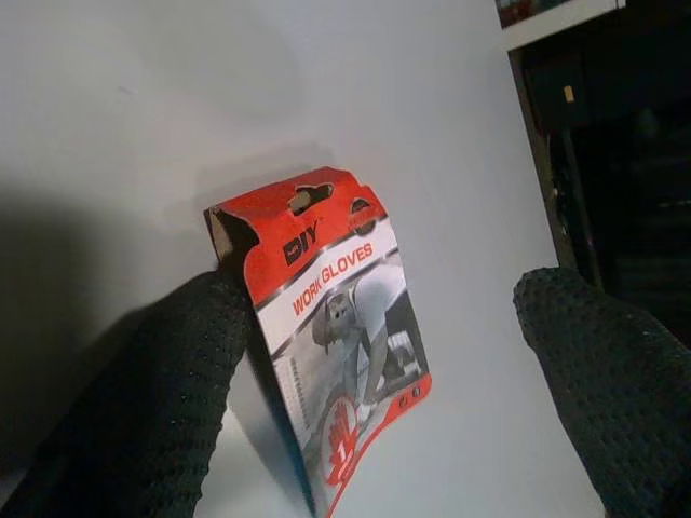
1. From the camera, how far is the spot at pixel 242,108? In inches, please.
Its depth is about 4.9 inches.
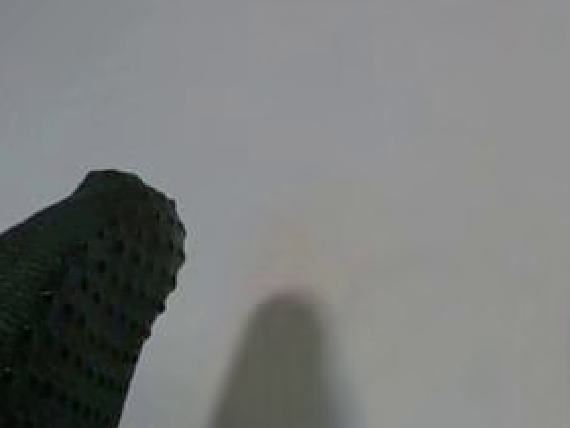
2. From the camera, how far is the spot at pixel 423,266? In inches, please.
Its depth is about 5.1 inches.
